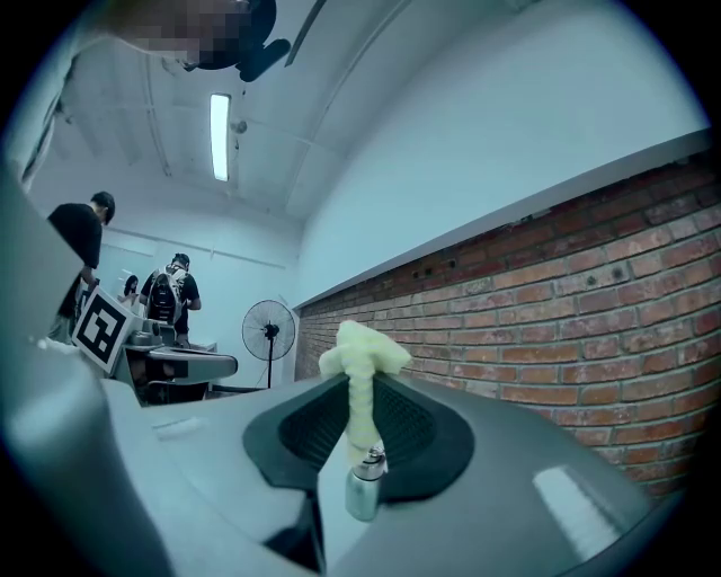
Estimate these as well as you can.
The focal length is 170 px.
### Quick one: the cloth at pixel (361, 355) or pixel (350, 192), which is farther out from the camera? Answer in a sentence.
Pixel (350, 192) is the more distant one.

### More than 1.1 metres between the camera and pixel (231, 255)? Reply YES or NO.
YES

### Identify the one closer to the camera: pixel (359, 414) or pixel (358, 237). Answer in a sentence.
Pixel (359, 414) is the nearer one.

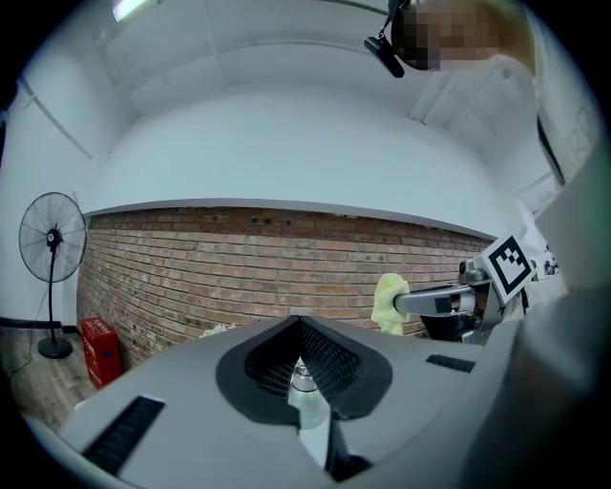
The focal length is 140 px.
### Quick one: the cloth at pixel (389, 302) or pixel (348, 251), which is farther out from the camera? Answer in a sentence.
Pixel (348, 251) is the more distant one.

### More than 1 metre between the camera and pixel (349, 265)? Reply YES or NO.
NO

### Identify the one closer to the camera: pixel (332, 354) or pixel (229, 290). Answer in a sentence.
Pixel (332, 354) is the nearer one.

